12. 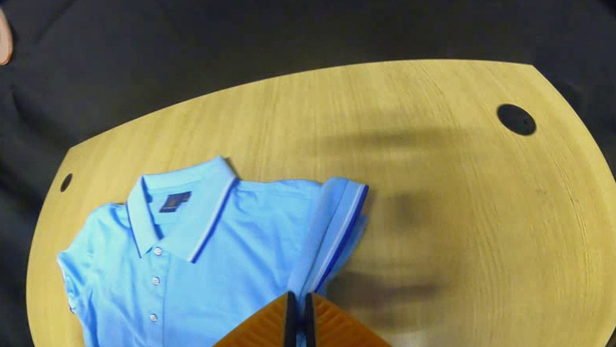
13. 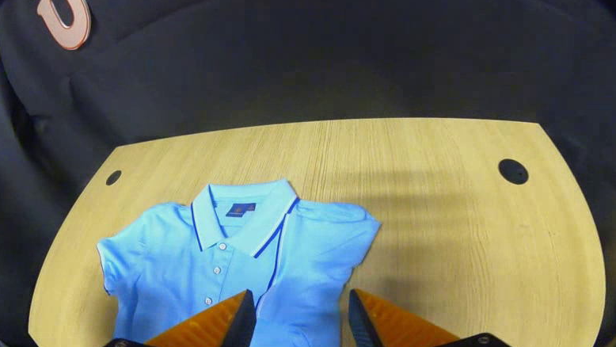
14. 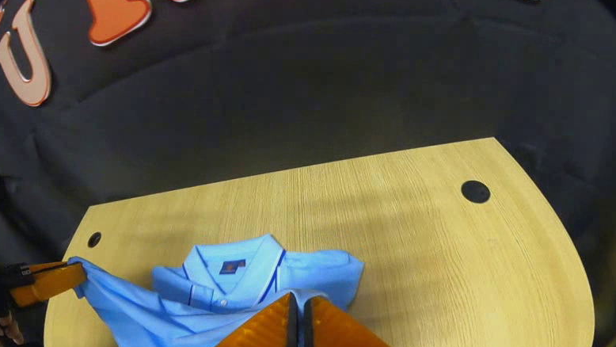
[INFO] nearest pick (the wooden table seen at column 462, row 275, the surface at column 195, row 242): the wooden table seen at column 462, row 275
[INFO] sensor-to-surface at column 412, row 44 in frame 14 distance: 275 mm
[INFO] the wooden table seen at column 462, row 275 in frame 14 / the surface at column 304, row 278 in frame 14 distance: 208 mm
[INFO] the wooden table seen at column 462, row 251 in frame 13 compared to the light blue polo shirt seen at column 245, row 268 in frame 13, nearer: the wooden table
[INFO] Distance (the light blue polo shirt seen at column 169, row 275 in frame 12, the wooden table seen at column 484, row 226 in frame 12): 294 mm
